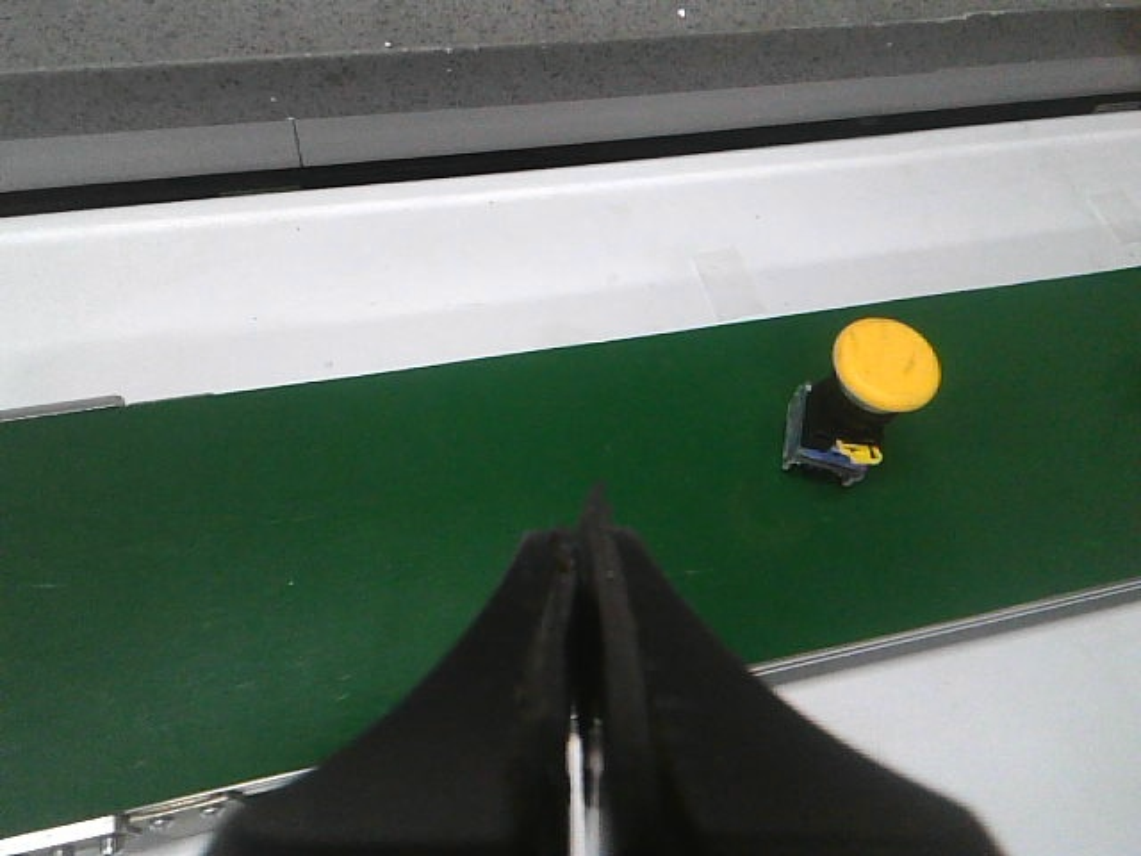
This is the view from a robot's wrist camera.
Judging by the image, how wide do you think the yellow button near x=885, y=364 is?

About 1.4 in

